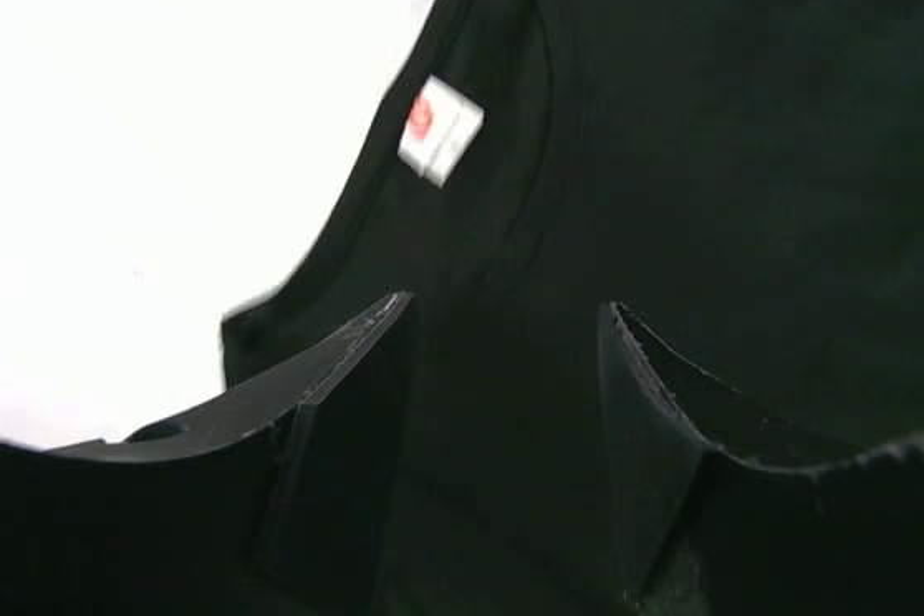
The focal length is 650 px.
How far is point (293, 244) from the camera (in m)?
0.248
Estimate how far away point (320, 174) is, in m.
0.249
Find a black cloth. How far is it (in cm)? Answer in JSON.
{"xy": [759, 58], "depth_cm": 26.2}
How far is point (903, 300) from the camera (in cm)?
26.7
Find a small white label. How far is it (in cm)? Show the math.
Pixel: (442, 123)
Endpoints: (412, 166), (460, 95)
Apparent span = √((460 - 412)² + (166 - 95)²) = 86 px
True span ≈ 3.3 cm
Depth = focal length · true span / apparent span = 650 · 3.3 / 86 = 24.9 cm
